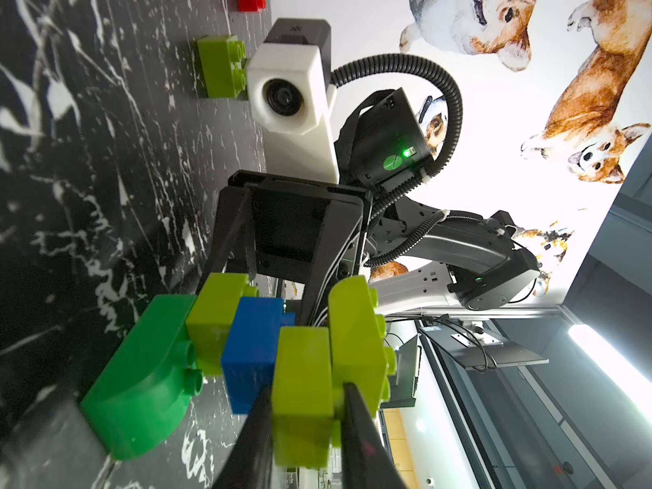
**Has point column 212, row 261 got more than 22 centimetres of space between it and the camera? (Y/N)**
N.

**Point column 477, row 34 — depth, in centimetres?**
61.0 centimetres.

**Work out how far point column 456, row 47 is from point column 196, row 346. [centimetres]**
75.7 centimetres.

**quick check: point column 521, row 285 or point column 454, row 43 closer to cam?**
Point column 521, row 285.

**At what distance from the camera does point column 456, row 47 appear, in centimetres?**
61.8 centimetres.

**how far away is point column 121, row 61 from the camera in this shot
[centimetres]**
9.4 centimetres.

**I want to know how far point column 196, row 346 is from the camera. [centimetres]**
11.0 centimetres.

